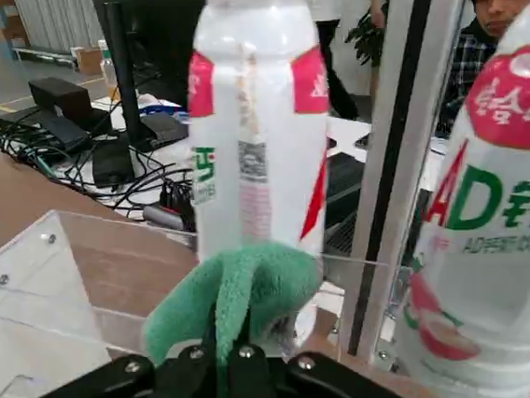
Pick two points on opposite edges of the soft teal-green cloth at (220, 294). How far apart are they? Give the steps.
True size ≈ 4.1 cm
Edge pixels: (197, 267), (261, 340)
Size in the image = √((261 − 197)² + (340 − 267)²) = 97 px
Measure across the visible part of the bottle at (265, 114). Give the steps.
True size ≈ 5.1 cm
Edge pixels: (190, 114), (327, 114)
Size in the image = 327 − 190 = 137 px
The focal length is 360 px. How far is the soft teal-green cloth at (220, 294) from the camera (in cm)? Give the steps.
Depth = focal length × true size ÷ size in the image = 360 × 4.1 ÷ 97 = 15.2 cm
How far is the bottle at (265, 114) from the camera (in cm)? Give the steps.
Depth = focal length × true size ÷ size in the image = 360 × 5.1 ÷ 137 = 13.4 cm
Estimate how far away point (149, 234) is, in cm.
26.1
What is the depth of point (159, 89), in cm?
91.3
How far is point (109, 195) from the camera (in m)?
0.705
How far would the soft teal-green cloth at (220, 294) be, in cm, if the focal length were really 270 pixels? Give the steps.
Depth = focal length × true size ÷ size in the image = 270 × 4.1 ÷ 97 = 11.4 cm
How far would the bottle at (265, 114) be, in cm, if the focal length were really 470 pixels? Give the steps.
Depth = focal length × true size ÷ size in the image = 470 × 5.1 ÷ 137 = 17.5 cm
